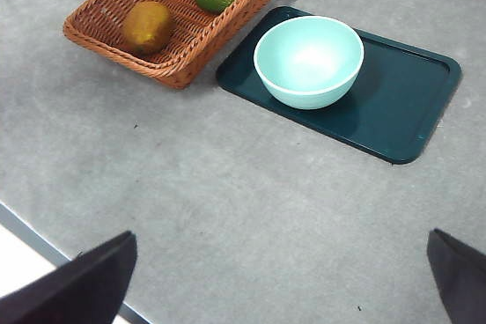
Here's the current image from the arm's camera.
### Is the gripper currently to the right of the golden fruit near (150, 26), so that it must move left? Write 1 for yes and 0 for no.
1

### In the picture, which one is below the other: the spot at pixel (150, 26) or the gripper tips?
the gripper tips

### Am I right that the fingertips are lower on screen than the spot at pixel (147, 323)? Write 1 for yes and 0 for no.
0

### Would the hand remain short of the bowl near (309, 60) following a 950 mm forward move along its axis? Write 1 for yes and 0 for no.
0

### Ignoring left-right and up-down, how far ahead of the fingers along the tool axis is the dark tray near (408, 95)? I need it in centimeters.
around 34.3 cm

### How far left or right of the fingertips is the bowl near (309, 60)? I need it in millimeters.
right 33 mm

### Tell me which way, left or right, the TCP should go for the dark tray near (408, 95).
right

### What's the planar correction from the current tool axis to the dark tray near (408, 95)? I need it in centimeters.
right 14.5 cm, down 3.7 cm

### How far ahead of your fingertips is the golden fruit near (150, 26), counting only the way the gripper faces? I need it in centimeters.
around 40.8 cm

